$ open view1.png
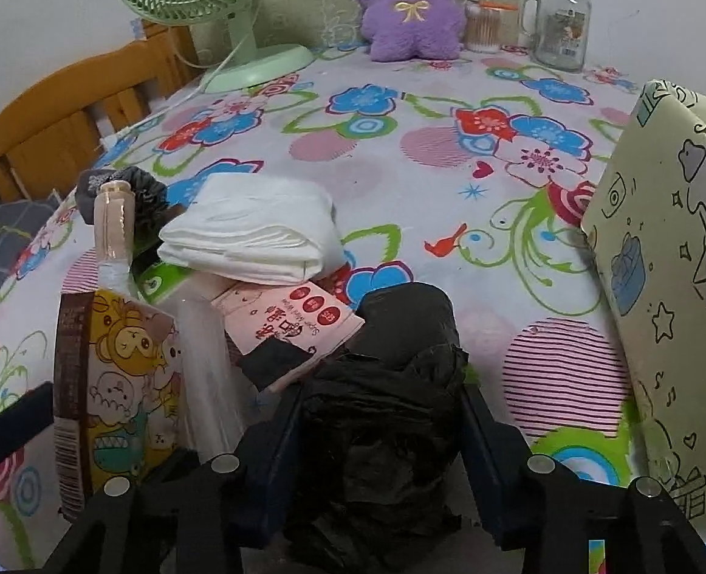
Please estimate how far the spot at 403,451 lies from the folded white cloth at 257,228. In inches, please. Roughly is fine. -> Around 4 inches
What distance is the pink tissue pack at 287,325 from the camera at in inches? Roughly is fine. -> Around 5 inches
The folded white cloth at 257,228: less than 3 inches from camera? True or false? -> False
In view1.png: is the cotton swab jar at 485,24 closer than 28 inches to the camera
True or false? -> True
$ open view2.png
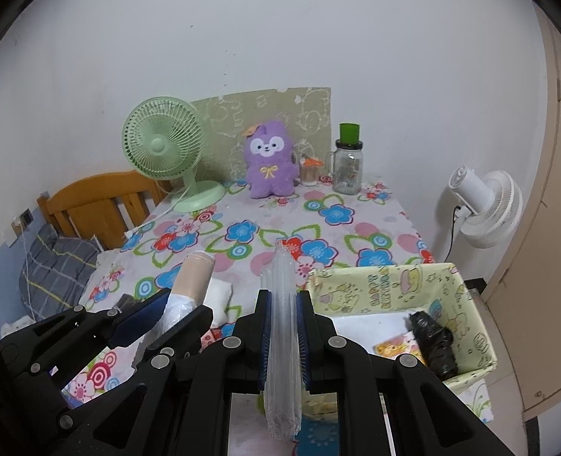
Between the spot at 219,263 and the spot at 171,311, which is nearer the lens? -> The spot at 171,311
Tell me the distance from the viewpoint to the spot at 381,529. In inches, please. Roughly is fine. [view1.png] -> Around 3 inches
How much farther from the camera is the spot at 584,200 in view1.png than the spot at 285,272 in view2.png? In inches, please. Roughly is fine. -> 3 inches
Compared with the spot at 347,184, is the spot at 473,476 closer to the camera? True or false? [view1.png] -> True
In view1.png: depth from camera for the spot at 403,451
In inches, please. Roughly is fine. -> Around 4 inches
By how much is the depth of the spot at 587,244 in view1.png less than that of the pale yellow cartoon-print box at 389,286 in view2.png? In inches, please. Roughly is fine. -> 3 inches
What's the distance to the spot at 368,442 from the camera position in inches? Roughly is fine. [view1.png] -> Around 4 inches
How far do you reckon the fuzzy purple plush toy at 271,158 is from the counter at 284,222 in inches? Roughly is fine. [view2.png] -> Around 7 inches
